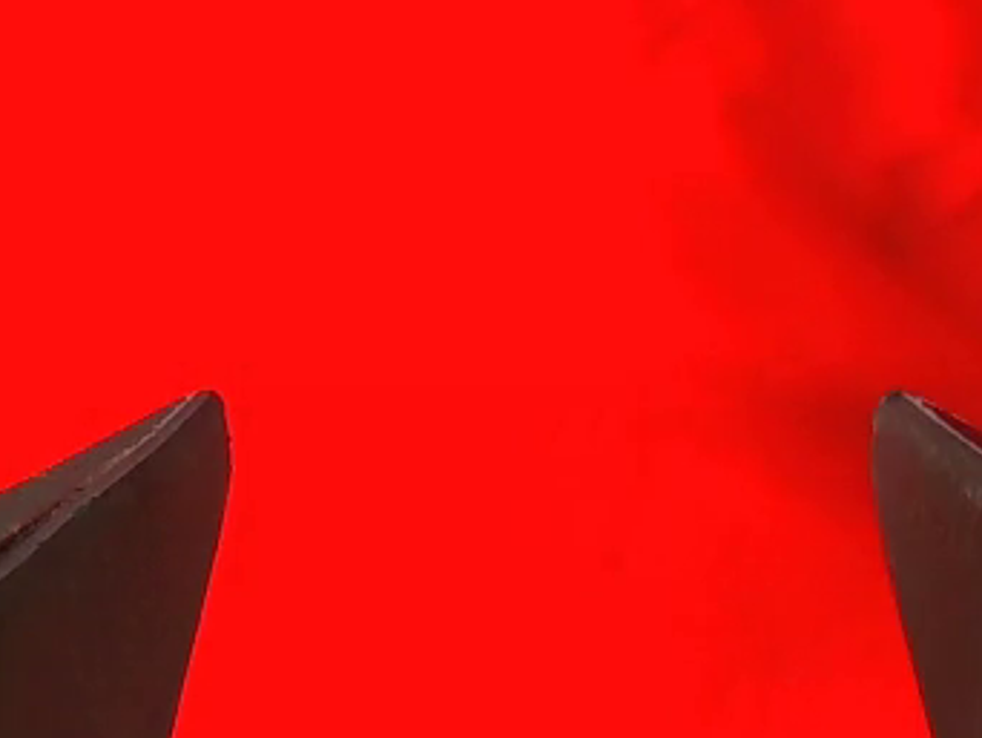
How distant is the red cloth seen at column 555, row 41 from the gripper fingertips? Use cm.
About 10.4 centimeters.
